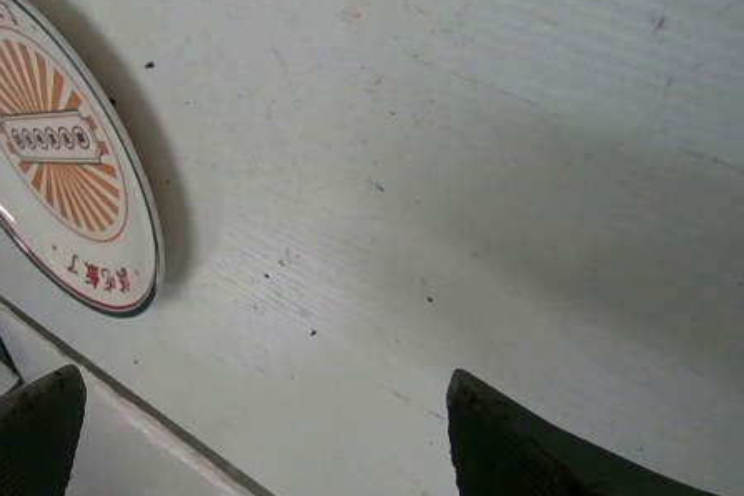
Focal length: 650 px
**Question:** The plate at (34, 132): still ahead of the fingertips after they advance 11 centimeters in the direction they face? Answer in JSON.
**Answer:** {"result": true}

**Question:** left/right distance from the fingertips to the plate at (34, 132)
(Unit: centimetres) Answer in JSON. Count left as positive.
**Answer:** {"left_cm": 12.4}

